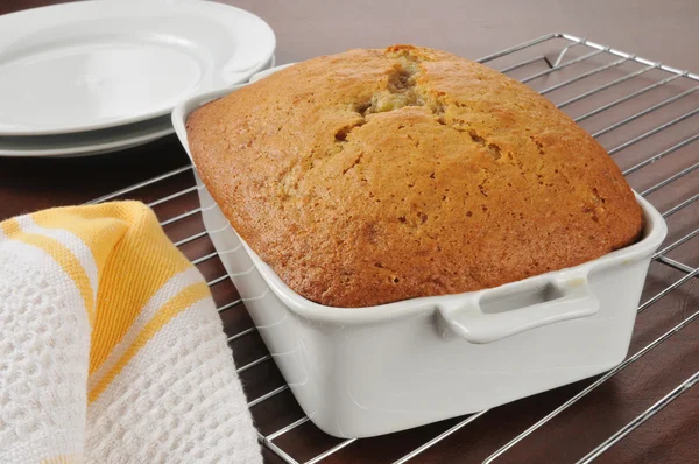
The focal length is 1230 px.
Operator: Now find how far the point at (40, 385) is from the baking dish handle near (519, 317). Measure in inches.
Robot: Approximately 7.2 inches.
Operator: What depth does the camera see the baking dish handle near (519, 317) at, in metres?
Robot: The baking dish handle near (519, 317) sits about 0.457 metres away.
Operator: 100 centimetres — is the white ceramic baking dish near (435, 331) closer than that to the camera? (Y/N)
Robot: Y
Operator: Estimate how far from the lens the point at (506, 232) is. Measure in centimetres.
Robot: Approximately 48.4 centimetres.
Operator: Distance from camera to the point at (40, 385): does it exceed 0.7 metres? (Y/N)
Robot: N
